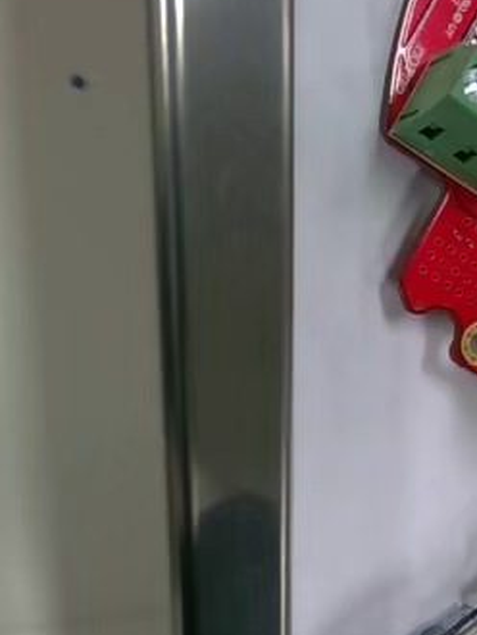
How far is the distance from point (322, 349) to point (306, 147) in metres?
0.03

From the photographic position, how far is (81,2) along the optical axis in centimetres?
10.8

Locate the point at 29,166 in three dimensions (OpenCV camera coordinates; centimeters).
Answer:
(-2.9, -2.1, 11.0)

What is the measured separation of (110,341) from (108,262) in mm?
12

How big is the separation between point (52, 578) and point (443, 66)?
9.9cm

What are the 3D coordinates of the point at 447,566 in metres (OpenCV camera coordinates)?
(0.039, 0.046, 0.136)

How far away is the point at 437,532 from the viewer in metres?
0.13

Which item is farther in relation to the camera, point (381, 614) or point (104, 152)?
point (381, 614)

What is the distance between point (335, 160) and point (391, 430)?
0.149 ft

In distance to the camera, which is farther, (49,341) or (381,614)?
(381,614)

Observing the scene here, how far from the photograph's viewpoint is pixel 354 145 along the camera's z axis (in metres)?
0.12

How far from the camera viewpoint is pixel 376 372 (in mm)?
126

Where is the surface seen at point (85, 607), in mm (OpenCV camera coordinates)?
(-26, 48, 122)

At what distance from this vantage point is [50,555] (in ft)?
0.39

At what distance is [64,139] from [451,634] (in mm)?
111

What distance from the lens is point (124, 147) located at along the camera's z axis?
0.11 meters

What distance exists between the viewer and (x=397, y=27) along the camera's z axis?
0.12 m

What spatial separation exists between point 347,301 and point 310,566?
0.156ft

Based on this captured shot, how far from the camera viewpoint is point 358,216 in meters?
0.12

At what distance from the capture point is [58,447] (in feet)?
0.38
